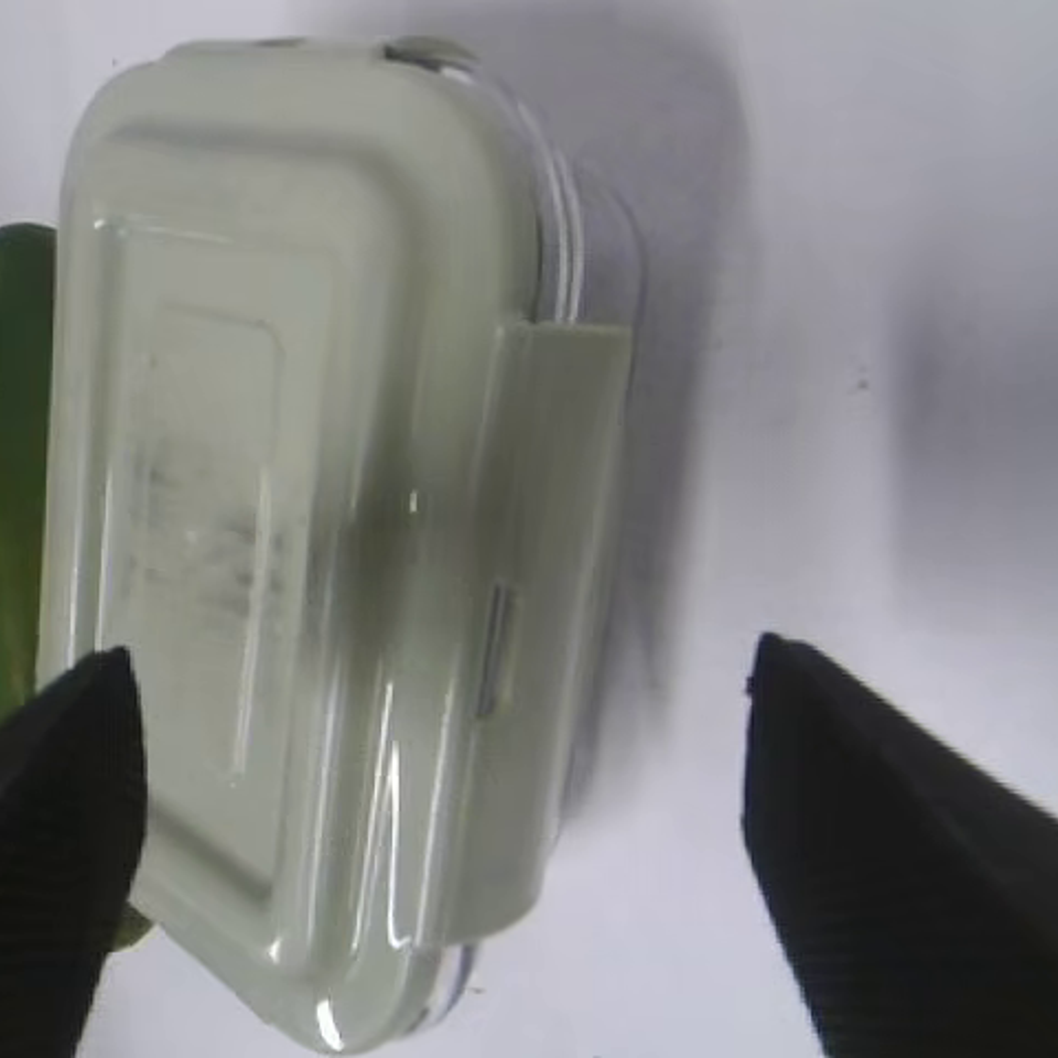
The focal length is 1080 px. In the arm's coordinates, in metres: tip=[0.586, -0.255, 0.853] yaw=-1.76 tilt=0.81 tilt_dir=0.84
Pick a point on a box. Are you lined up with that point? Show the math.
Box: at (327, 554)
Spot straight below the gripper: (577, 674)
Error right in the picture ≈ -0.025 m
Error up in the picture ≈ 0.017 m
Picture right, in the arm's axes = (cos(yaw), sin(yaw)) = (cos(-1.76), sin(-1.76)) = (-0.188, -0.982)
Picture up, in the arm's axes = (-sin(yaw), cos(yaw)) = (0.982, -0.188)
Move = error right · picture right + error up · picture up = -0.025 · (-0.188, -0.982) + 0.017 · (0.982, -0.188) = (0.021, 0.021) m
Goal = tip + move = (0.586, -0.255) + (0.021, 0.021) = (0.607, -0.234) m
Length of the move = √(0.021² + 0.021²) = 0.030 m
Lined up (within 0.02 m)? 0.030 ≥ 0.02, so no
